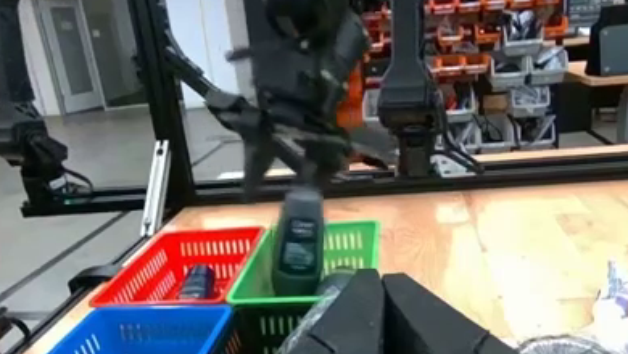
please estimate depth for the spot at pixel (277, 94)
44.8 cm
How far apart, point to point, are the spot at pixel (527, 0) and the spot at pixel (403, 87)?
161.1 cm
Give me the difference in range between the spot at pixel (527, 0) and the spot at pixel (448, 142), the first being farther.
125.4 cm
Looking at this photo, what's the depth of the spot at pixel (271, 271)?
44.6 cm
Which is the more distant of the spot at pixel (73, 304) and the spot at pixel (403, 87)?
the spot at pixel (403, 87)
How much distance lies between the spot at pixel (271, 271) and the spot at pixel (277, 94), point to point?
15.1 cm
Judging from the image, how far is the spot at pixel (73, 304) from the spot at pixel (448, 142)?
54.0 cm
